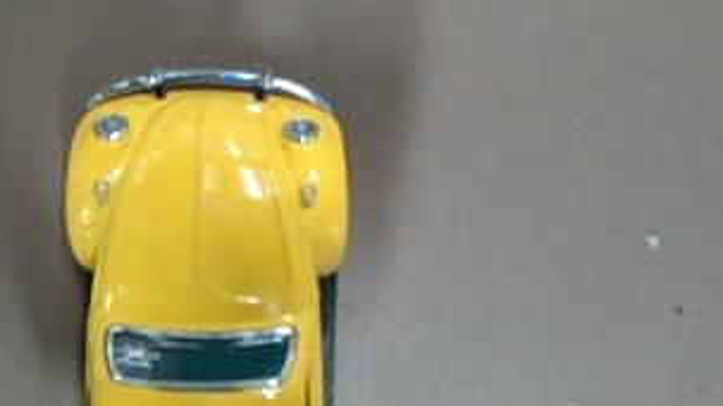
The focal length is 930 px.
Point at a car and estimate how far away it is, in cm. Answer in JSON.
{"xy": [196, 383], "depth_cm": 13.6}
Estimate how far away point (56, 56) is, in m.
0.16
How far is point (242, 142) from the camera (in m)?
0.14
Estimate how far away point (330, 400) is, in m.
0.17
